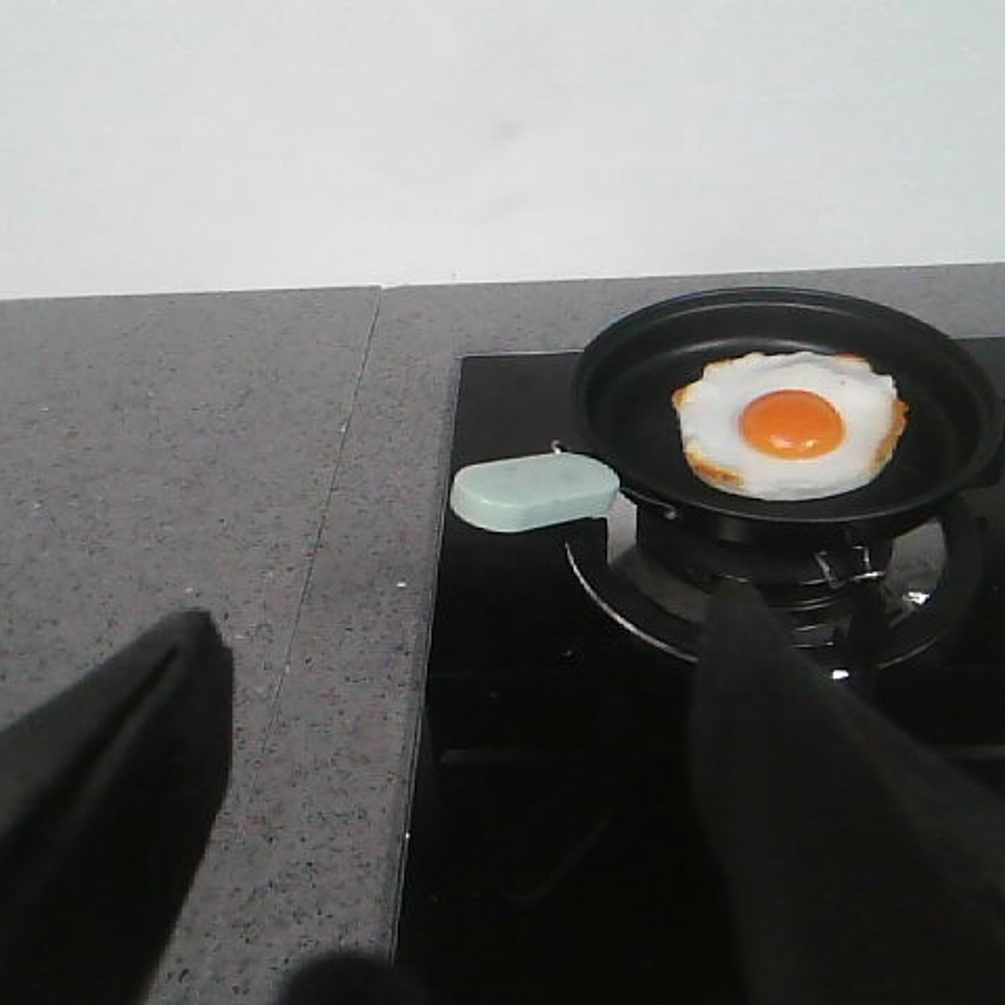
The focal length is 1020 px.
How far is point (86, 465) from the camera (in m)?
0.56
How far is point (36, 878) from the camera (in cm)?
7.5
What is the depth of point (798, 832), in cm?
9.6
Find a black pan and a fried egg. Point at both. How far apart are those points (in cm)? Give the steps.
Black pan: pixel (945, 386), depth ≈ 42.1 cm
Fried egg: pixel (792, 426), depth ≈ 40.8 cm
Offset across the image ≈ 6.7 cm
Depth offset = 42.1 - 40.8 = 1.3 cm
Total distance = √(offset across the image² + depth offset²) = √(6.7² + 1.3²) = 6.8 cm
